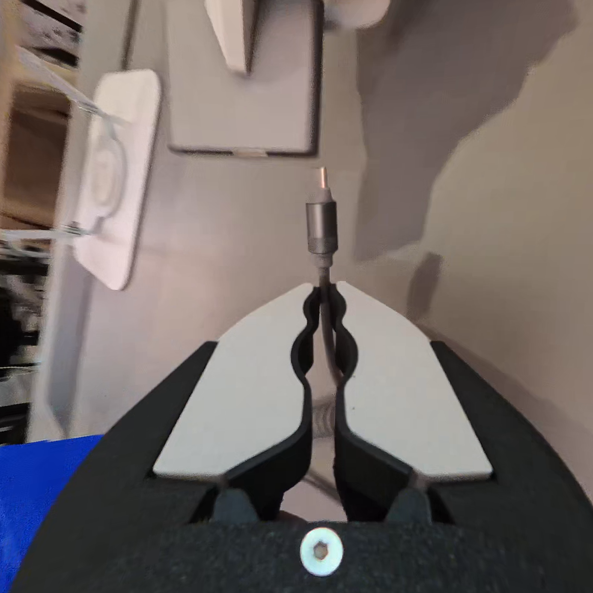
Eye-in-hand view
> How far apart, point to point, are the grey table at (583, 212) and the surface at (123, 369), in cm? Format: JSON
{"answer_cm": 41.1}
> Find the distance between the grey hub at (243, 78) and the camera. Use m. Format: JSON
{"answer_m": 0.129}
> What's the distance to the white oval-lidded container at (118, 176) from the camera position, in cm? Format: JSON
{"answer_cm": 39.4}
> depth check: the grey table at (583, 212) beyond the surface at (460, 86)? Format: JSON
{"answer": false}
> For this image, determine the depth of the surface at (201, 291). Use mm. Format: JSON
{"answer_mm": 293}
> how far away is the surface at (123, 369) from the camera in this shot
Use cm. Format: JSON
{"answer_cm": 38.8}
